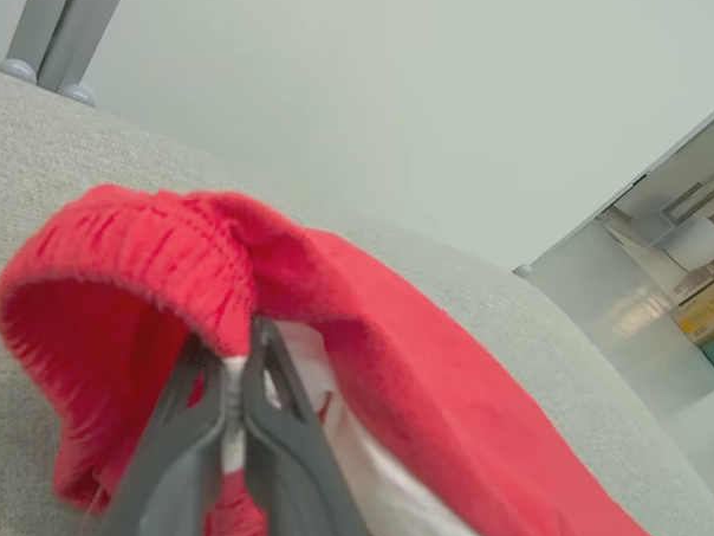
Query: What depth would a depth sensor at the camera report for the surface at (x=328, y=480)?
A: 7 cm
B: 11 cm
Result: A
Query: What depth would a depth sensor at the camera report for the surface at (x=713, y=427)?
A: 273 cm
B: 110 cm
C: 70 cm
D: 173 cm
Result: A
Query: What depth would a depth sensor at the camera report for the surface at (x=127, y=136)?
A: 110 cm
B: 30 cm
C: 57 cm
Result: B
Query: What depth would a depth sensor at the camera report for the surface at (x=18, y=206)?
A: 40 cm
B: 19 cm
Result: B
